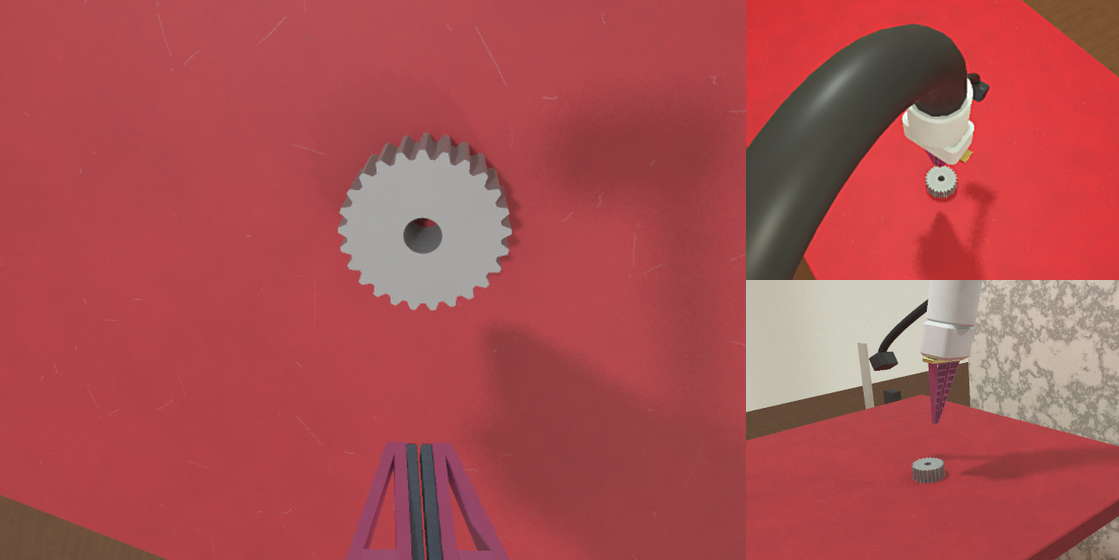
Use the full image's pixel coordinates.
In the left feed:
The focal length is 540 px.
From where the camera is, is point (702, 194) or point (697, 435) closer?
point (702, 194)

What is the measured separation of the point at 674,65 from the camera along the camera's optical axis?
156mm

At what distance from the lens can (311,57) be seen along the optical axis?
0.554 ft

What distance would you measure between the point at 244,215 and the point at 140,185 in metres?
0.040

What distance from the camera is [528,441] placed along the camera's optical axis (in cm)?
22.9

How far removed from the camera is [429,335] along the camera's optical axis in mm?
211

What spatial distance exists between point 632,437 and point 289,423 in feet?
0.479

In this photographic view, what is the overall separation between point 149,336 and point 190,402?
3.7 centimetres

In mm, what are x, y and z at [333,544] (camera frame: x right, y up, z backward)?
(-20, -137, -278)

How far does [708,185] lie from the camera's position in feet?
0.559

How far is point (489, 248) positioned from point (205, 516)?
0.709 ft

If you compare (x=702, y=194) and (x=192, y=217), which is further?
(x=192, y=217)

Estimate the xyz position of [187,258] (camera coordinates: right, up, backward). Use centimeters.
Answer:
(-7.2, 0.8, -21.0)

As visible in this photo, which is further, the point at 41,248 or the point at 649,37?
the point at 41,248

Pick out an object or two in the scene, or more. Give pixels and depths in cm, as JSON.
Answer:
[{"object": "gear", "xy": [421, 249], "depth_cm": 17.3}]

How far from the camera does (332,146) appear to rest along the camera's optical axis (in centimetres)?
18.1

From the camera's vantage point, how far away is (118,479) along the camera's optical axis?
278 millimetres

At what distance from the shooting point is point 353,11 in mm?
161
